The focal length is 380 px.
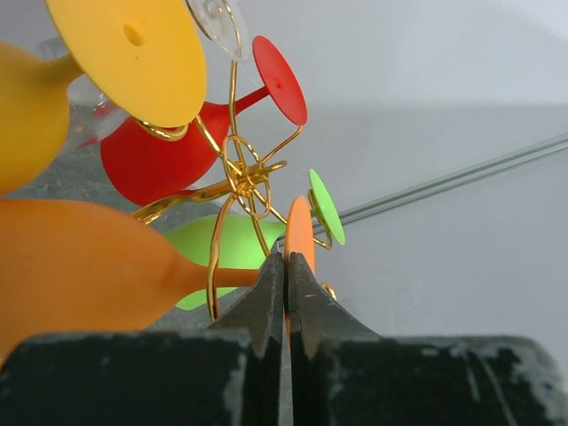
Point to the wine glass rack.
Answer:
[248, 177]

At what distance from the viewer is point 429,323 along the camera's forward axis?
832 millimetres

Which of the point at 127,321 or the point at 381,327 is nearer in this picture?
the point at 127,321

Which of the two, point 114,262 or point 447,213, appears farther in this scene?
point 447,213

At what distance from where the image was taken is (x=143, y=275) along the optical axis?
6.80 inches

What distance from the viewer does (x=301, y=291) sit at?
101mm

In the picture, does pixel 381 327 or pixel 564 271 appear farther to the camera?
pixel 381 327

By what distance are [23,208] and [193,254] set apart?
0.174m

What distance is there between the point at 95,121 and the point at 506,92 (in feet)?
2.267

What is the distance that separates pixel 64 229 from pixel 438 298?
821 millimetres

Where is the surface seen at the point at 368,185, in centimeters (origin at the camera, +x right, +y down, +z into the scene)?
(20.0, -6.4, 90.1)

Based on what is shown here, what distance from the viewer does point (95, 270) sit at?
0.555 feet

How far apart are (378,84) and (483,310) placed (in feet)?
1.703

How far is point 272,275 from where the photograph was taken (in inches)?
4.54

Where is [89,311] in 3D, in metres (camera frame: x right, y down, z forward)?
(-0.085, 0.043, 0.168)

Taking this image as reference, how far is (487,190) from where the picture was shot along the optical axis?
2.854ft

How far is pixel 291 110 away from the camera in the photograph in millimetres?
299

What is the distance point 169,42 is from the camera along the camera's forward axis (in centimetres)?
16.1
